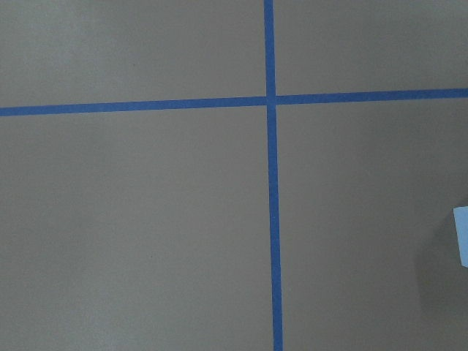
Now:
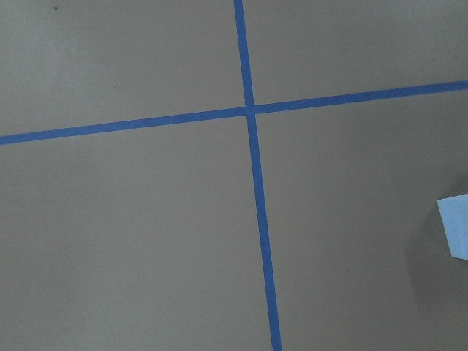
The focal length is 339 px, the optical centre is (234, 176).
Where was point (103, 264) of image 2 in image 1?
[112, 243]
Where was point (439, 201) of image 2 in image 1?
[455, 209]
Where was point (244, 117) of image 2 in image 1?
[264, 107]
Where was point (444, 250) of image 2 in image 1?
[454, 259]
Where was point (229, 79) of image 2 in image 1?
[252, 66]
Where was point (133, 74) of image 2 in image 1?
[154, 53]
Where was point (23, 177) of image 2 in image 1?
[37, 150]
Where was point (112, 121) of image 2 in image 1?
[130, 100]
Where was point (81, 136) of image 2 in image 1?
[97, 113]
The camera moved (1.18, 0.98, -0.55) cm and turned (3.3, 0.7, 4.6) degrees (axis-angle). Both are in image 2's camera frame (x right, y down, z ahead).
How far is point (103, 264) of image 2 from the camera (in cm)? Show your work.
Match in image 1: (112, 243)
Lens distortion: small
Without the rotation = (112, 243) rotated by (-3.3, -0.7, -4.6) degrees = (112, 274)
Parallax in y = 274 - 264 = 10 px
Pixels from centre = 274 - 176 = 98 px
Depth = (focal length × move down - pixels from centre × move ahead) / parallax = (339 × 0.98 - 98 × (-0.55)) / 10 = (332.22 - (-53.9)) / 10 = 386.12 / 10 = 38.6 cm
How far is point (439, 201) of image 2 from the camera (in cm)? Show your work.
Match in image 1: (455, 209)
Lens distortion: small
Without the rotation = (455, 209) rotated by (-3.3, -0.7, -4.6) degrees = (453, 211)
Parallax in x = 453 - 439 = 14 px
Pixels from centre = 453 - 234 = 219 px
Depth = (focal length × move right - pixels from centre × move ahead) / parallax = (339 × 1.18 - 219 × (-0.55)) / 14 = (400.02 - (-120.45)) / 14 = 520.47 / 14 = 37.2 cm
